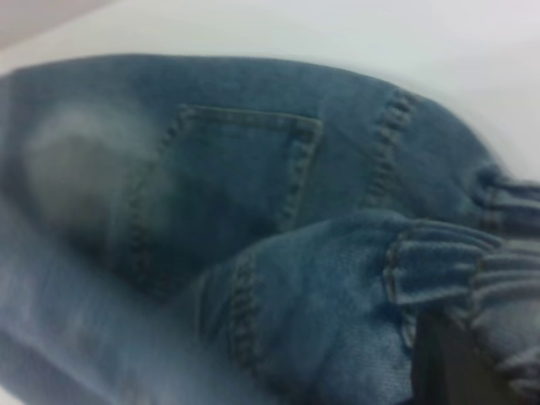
<question>What depth would a depth sensor at the camera report for the point at [488, 103]? Give it in mm. Answer in JSON.</question>
<answer>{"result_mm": 232}</answer>
<question>I wonder if the point at [484, 78] is further away from the camera than the point at [297, 37]. Answer in JSON.</question>
<answer>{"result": false}</answer>
<question>Estimate how far from the lens the point at [469, 89] is. Give it in mm. Answer in JSON.</question>
<answer>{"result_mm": 238}</answer>
<question>Give the 3D distance separating the point at [469, 89] and the point at [484, 78]. Give it in mm. Answer in JSON.</question>
<answer>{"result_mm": 8}</answer>
<question>Find the distance between the point at [485, 58] and the point at [521, 113]. Give it in mm. Answer in JSON.</question>
<answer>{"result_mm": 31}</answer>
<question>Range to the point at [485, 58]? Give it in mm. Answer in JSON.</question>
<answer>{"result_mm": 235}</answer>
<question>Estimate, in the real 3D scene, the distance from the point at [488, 103] to the point at [297, 37]. Give it in mm. Answer in JSON.</question>
<answer>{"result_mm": 121}</answer>
